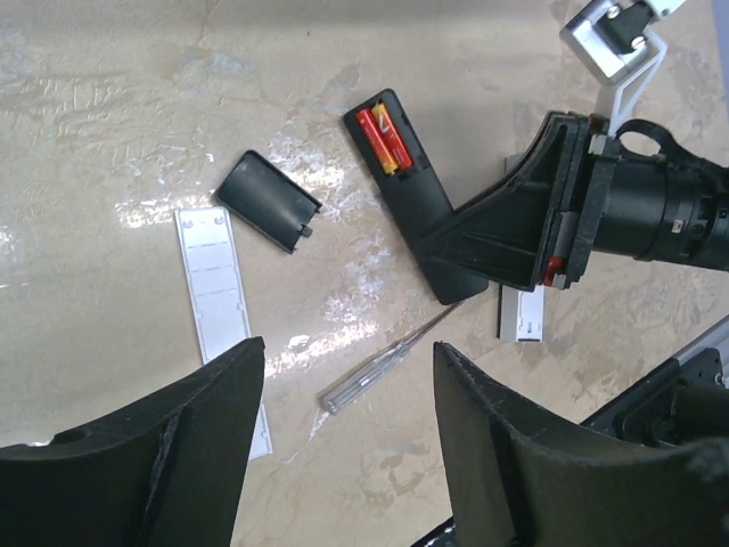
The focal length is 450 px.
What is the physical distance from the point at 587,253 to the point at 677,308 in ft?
1.123

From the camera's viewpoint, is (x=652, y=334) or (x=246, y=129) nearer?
(x=246, y=129)

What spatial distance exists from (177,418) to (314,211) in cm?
21.1

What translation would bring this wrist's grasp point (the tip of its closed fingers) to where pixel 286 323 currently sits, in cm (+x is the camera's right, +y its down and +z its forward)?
(-4.5, 0.4, 12.7)

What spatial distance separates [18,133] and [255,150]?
114 mm

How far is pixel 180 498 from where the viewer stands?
0.082 metres

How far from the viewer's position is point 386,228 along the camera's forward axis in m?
0.311

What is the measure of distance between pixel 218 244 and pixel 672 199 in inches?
9.87

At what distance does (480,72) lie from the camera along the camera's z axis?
0.355 metres

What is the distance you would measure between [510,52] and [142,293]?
13.35 inches

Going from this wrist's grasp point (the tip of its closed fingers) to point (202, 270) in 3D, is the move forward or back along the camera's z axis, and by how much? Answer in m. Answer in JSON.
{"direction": "forward", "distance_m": 0.101}

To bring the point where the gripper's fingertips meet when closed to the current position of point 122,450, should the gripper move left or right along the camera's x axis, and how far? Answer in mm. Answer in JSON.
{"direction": "left", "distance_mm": 28}

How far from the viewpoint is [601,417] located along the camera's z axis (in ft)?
1.394

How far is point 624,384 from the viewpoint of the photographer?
0.449m

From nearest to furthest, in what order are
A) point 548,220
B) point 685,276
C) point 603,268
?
1. point 548,220
2. point 603,268
3. point 685,276

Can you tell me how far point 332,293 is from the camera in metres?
0.290

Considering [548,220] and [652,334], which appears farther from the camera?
[652,334]

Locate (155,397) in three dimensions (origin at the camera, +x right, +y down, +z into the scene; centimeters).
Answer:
(-4.6, 2.6, 9.4)

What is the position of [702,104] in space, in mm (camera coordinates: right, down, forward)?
(398, -208, 528)

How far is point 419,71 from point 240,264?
19.4 cm

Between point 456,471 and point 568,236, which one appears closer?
point 456,471

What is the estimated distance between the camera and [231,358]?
12.1 centimetres

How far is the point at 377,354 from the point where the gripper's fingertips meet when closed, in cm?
16.1

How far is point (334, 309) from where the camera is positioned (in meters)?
0.291

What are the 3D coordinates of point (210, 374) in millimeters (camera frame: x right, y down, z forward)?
(-39, 24, 108)

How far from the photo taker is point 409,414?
12.57 inches

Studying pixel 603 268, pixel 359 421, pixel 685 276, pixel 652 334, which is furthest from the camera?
pixel 685 276
